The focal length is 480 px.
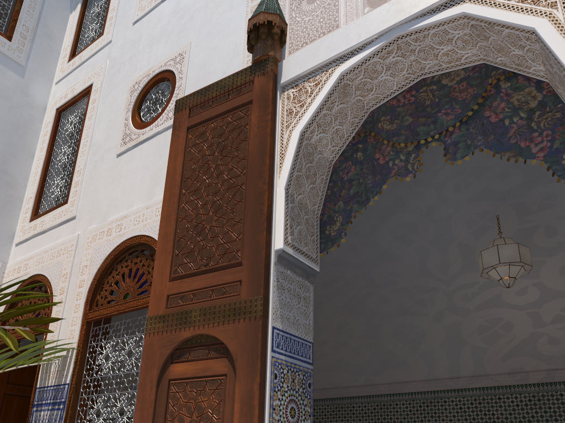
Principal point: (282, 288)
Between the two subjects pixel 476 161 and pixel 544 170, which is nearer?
pixel 544 170

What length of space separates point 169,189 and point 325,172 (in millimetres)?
714

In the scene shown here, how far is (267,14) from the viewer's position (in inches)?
85.8

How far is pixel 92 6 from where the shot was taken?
3.93 m

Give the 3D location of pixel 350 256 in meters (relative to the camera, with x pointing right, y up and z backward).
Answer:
(0.62, 0.29, -4.47)

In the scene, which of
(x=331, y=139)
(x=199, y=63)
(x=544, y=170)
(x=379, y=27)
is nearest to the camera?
(x=379, y=27)

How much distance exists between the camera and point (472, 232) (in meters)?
3.84

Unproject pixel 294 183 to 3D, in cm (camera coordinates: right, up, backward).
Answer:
(5, 42, -196)

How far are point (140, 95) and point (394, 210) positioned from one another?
94.1 inches

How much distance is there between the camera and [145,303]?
7.33 feet

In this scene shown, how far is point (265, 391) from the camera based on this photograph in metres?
1.65

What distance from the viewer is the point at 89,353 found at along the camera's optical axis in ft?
8.10

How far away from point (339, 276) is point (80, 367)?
2615 mm

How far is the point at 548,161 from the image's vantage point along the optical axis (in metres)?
1.62

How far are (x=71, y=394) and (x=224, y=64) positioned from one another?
71.8 inches

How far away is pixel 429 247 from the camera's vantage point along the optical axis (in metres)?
4.02

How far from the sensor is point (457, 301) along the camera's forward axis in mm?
3742

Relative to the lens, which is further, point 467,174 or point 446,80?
point 467,174

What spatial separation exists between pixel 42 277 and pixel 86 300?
0.58 m

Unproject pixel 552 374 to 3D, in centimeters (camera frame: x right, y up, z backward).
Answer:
(179, -58, -321)

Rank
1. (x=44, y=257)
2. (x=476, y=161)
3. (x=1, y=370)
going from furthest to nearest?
(x=476, y=161) → (x=44, y=257) → (x=1, y=370)

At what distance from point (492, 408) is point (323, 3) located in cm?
275
